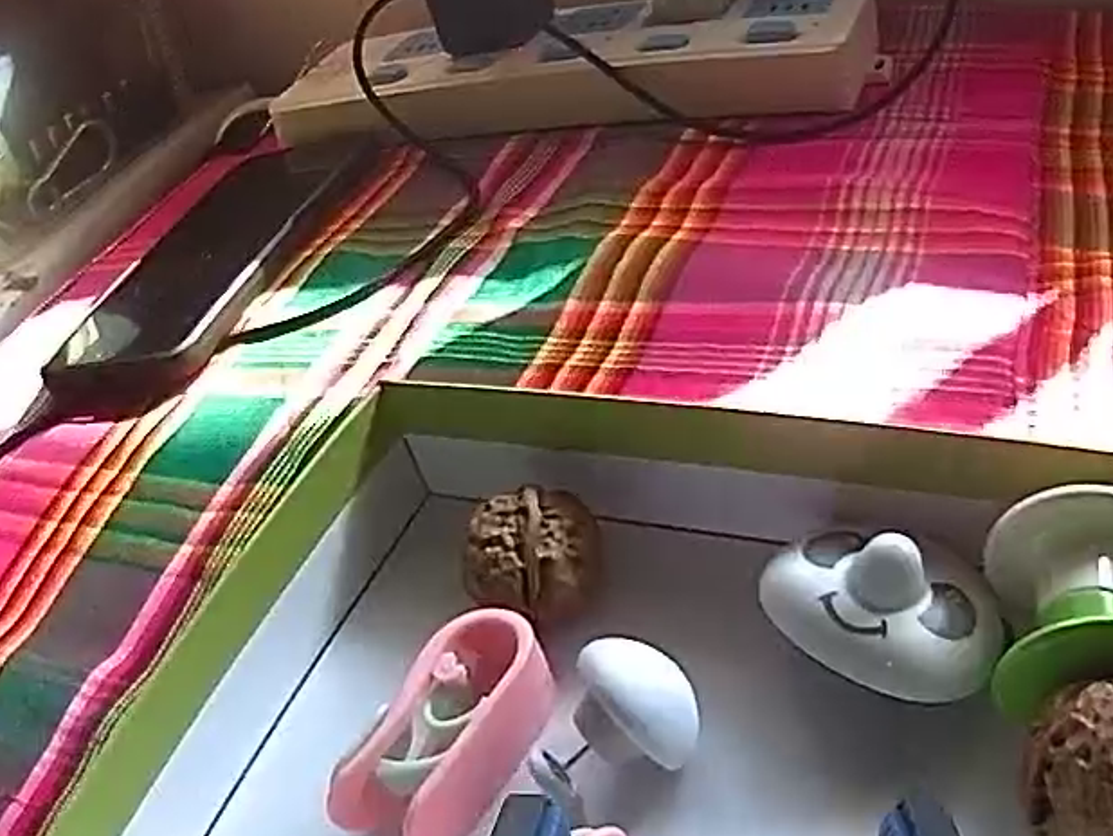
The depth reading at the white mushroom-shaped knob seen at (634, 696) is 183 mm.
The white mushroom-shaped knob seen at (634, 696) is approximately 19 mm in width.
